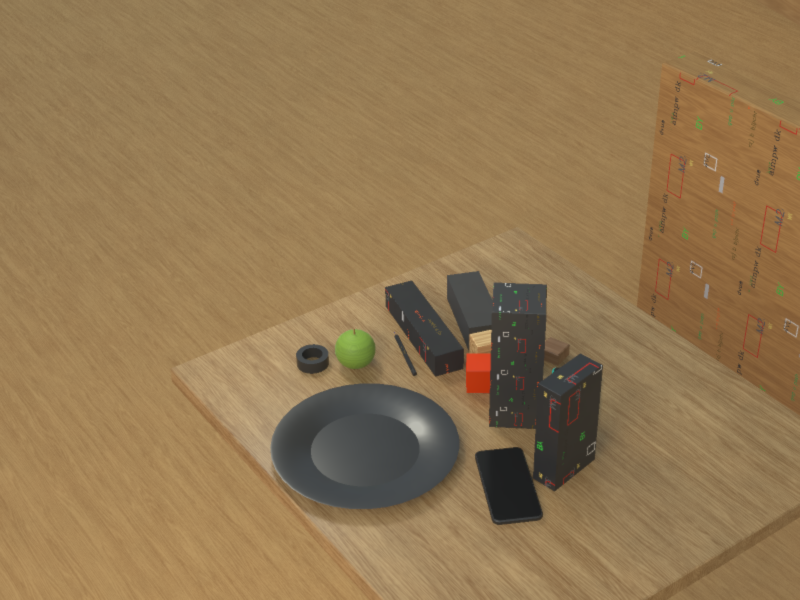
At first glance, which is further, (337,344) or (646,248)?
(646,248)

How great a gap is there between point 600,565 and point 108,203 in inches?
106.53

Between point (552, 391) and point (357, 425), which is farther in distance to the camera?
point (357, 425)

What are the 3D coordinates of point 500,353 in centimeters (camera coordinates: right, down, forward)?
(13.9, 7.4, 181.5)

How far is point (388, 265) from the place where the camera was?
3.721 meters

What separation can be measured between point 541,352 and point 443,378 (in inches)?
8.96

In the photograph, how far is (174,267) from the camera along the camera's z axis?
3734mm

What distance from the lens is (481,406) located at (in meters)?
1.933

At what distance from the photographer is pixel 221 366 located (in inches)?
79.68

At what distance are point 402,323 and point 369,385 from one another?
0.164 meters

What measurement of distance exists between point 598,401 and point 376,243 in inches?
82.59

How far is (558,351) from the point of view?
6.570 feet

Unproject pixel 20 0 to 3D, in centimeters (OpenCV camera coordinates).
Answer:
(-156.2, -123.3, 538.4)

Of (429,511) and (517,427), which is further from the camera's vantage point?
(517,427)

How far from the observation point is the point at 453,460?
1815mm

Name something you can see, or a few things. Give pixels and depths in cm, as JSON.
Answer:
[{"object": "box", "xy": [516, 353], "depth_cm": 181.3}]

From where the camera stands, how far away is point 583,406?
1.743 m

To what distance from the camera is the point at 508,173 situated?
13.576 ft
